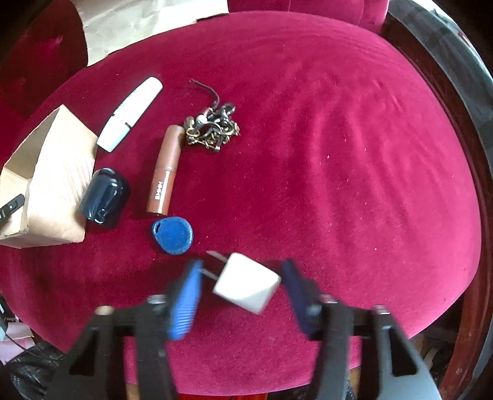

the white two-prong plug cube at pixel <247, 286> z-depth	0.103 m
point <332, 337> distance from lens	0.051 m
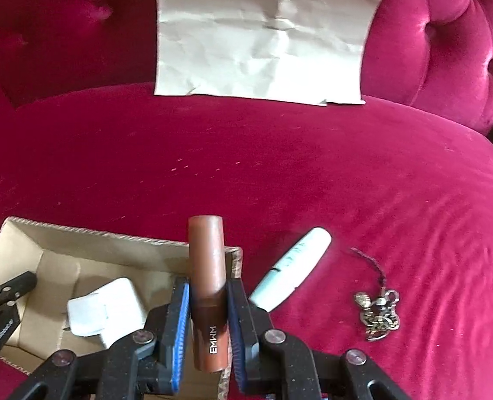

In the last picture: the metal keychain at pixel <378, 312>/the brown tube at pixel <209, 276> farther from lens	the metal keychain
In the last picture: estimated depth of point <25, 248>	0.191 m
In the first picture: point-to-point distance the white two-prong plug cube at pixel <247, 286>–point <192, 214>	0.066 m
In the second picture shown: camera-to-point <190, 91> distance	0.355 m
